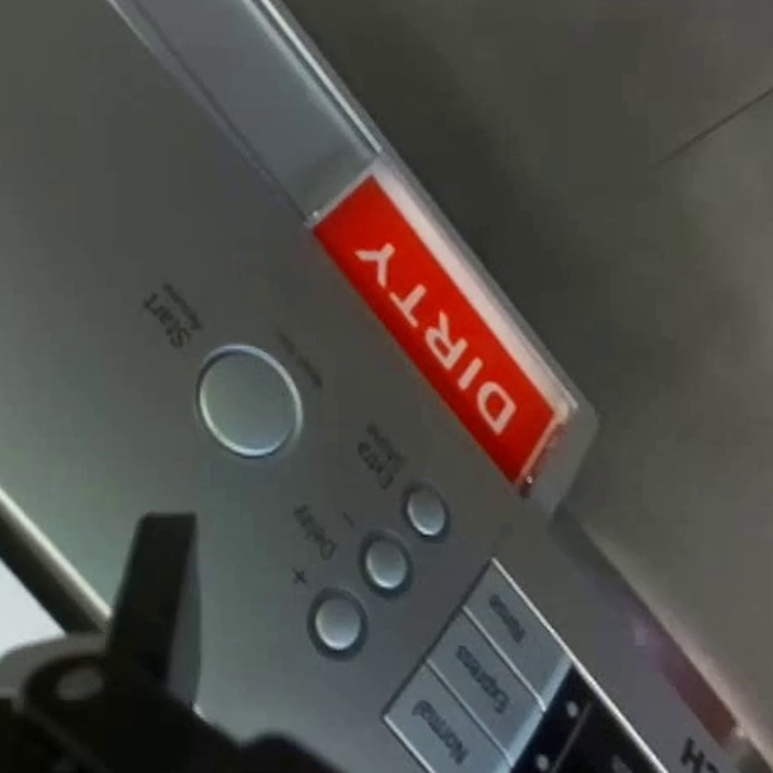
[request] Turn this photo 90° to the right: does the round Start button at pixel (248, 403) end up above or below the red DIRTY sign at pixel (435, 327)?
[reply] above
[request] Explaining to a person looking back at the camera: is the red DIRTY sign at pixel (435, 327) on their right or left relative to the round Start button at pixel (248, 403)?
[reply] left
